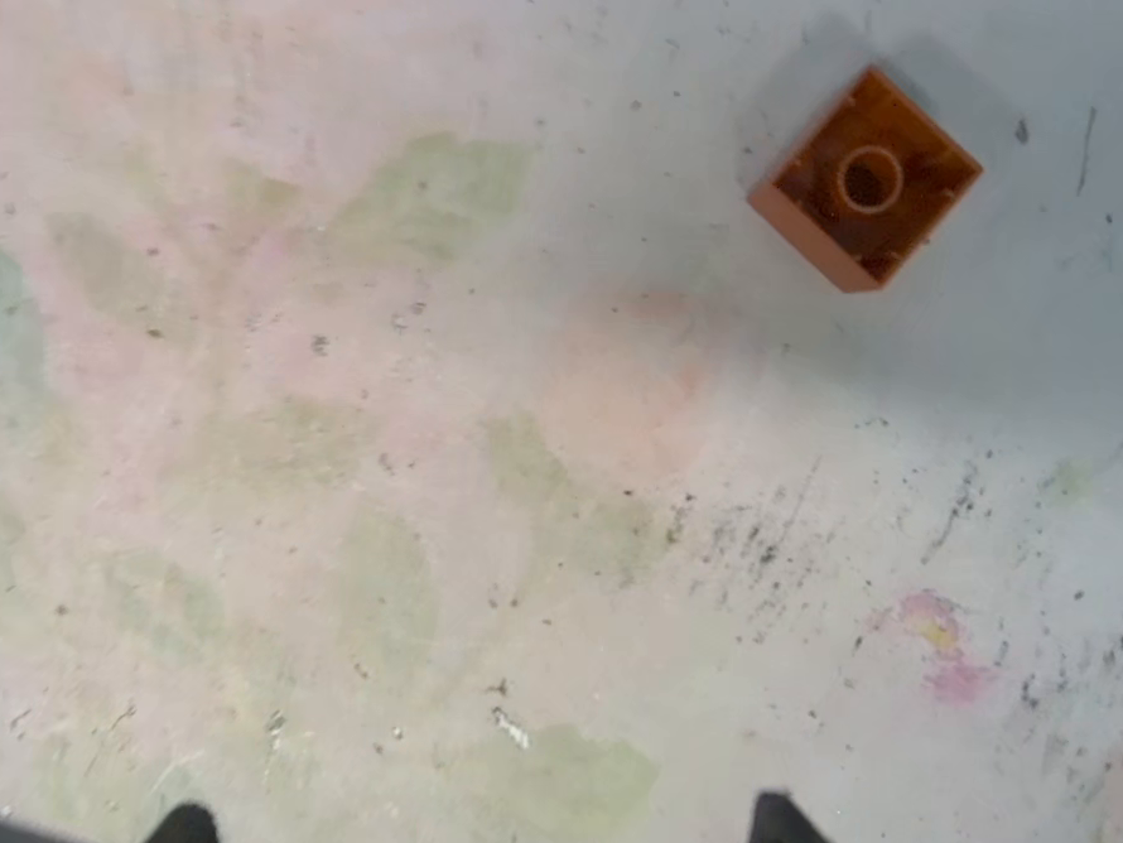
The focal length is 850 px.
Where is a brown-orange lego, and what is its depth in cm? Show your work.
Position in the image: (871, 178)
Edge pixels: (808, 131), (924, 240)
Size in pixels = sqrt((924 - 808)^2 + (240 - 131)^2) = 159 px
True size: about 3.4 cm
Distance from the camera = focal length * true size / size in pixels = 850 * 3.4 / 159 = 18.2 cm
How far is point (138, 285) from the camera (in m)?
0.21
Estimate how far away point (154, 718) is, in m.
0.22
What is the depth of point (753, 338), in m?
0.20
